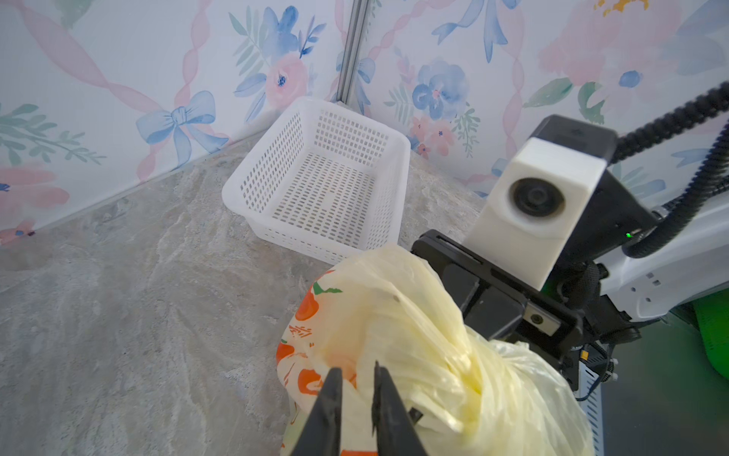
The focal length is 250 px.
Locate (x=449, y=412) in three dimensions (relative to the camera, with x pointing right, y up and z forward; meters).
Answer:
(0.033, -0.061, 0.092)

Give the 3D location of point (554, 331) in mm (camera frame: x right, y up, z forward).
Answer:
(110, -53, 144)

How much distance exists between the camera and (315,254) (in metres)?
0.428

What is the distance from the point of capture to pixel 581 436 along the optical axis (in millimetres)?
107

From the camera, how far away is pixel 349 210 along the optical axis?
21.03 inches

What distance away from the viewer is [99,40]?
0.333 metres

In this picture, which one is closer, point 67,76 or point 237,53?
point 67,76

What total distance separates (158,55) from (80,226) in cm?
26.9

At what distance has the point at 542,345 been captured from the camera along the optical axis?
14.8cm

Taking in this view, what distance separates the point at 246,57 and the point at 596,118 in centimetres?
73.5

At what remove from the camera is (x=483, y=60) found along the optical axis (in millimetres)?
591

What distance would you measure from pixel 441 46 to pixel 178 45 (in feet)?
1.807

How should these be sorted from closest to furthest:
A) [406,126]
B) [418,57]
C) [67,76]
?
[67,76] < [418,57] < [406,126]

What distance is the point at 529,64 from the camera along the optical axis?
55.1 centimetres

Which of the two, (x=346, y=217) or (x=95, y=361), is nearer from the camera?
(x=95, y=361)

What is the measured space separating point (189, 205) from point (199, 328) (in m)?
0.214

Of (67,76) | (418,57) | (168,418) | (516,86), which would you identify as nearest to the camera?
(168,418)

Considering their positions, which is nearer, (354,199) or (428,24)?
(354,199)

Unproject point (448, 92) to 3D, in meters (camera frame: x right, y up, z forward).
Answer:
(0.231, 0.340, 0.661)

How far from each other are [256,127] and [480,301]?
63.8cm

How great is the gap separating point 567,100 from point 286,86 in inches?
25.07

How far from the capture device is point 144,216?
0.418m

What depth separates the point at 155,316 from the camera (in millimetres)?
342
